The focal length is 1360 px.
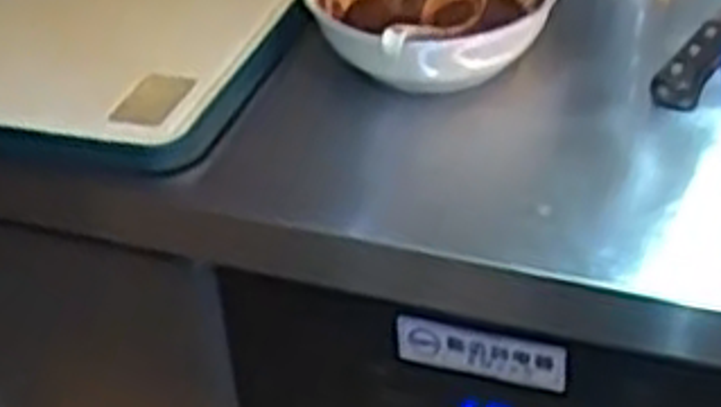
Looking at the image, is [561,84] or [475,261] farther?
[561,84]

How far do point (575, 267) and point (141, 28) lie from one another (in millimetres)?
503

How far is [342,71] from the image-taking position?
949 mm

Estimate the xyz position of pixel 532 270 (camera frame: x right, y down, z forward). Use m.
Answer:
(0.102, 0.040, 0.803)

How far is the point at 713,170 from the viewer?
86.9 cm

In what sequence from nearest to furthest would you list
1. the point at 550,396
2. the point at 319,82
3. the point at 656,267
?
1. the point at 656,267
2. the point at 550,396
3. the point at 319,82

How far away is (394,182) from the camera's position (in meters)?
0.89

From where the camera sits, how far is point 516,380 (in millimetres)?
870

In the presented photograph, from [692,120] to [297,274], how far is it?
11.27 inches

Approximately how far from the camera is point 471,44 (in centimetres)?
92.2

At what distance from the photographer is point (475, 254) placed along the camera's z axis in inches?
31.92

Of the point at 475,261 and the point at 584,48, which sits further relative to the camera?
the point at 584,48

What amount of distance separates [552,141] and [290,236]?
0.641 ft

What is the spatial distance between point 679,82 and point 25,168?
445 millimetres

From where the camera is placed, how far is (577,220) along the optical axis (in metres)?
0.84

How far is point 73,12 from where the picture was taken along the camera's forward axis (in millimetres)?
1169

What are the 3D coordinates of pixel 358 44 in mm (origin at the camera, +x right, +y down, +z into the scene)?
(-1, -106, 915)

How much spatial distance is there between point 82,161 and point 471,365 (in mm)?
290

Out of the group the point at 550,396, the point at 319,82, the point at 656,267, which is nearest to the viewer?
the point at 656,267

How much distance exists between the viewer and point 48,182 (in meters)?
0.92

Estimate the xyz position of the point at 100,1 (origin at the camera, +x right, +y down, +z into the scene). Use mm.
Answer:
(-217, -169, 1162)

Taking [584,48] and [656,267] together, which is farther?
[584,48]

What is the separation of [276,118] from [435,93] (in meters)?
0.11
